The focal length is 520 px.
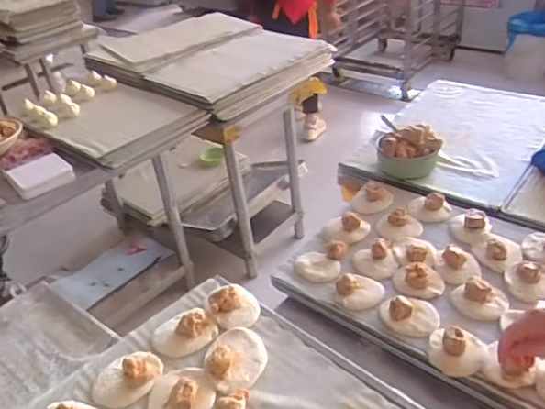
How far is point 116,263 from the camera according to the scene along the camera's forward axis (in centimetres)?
215.1

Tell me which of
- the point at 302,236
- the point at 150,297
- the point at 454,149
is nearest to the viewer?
the point at 454,149

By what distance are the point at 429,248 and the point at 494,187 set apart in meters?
0.250

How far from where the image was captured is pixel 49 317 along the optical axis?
3.964 ft

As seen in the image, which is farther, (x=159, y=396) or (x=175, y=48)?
(x=175, y=48)

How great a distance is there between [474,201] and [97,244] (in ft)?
5.852

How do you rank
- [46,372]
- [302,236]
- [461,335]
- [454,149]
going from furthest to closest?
1. [302,236]
2. [454,149]
3. [46,372]
4. [461,335]

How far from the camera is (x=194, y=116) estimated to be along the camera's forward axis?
168.1 cm

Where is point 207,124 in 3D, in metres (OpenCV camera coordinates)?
(-0.212, -0.263, 1.711)

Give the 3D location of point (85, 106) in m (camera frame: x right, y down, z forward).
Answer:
(-0.651, -0.341, 1.821)

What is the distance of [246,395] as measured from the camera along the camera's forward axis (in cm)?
69.2

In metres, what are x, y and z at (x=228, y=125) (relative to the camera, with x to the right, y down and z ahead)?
(-0.144, -0.263, 1.729)

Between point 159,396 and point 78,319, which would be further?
point 78,319

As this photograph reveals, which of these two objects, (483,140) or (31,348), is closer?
(31,348)

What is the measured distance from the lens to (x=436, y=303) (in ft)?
2.998

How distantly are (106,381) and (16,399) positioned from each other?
43.8 cm

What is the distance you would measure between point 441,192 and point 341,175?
0.955ft

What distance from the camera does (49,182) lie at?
1495 mm

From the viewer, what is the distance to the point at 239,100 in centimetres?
175.5

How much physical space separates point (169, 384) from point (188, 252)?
1.388 meters

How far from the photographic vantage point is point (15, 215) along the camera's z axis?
1453 mm

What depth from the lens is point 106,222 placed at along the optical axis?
7.950ft

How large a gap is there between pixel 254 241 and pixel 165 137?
2.196ft
